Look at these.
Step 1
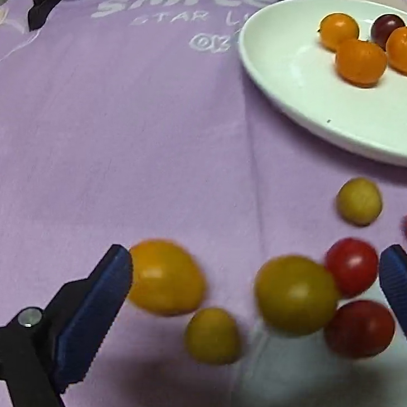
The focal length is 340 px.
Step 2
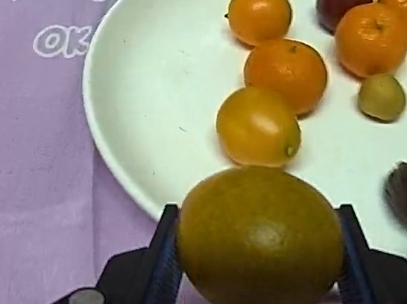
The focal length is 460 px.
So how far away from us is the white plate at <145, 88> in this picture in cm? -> About 24.7cm from the camera.
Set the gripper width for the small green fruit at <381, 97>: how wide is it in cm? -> It measures about 2.8cm.
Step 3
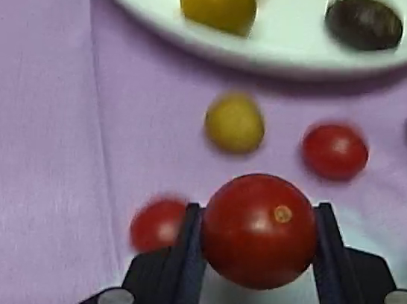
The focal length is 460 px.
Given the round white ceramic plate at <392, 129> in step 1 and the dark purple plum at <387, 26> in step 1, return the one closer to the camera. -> It looks like the round white ceramic plate is nearer.
